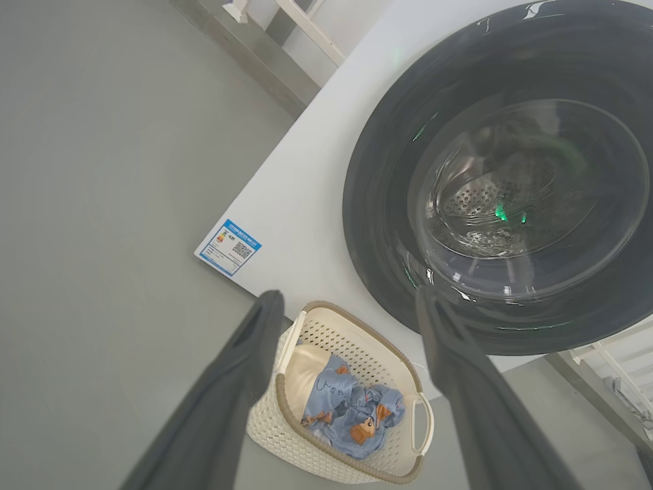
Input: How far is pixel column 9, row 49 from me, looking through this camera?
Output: 60.3 cm
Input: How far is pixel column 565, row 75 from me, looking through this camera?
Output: 32.2 cm
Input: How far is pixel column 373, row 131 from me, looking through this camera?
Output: 37.6 cm
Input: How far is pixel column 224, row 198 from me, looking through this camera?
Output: 74.4 cm
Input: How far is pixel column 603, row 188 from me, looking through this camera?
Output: 40.3 cm
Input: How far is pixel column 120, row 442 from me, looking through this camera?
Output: 41.3 cm
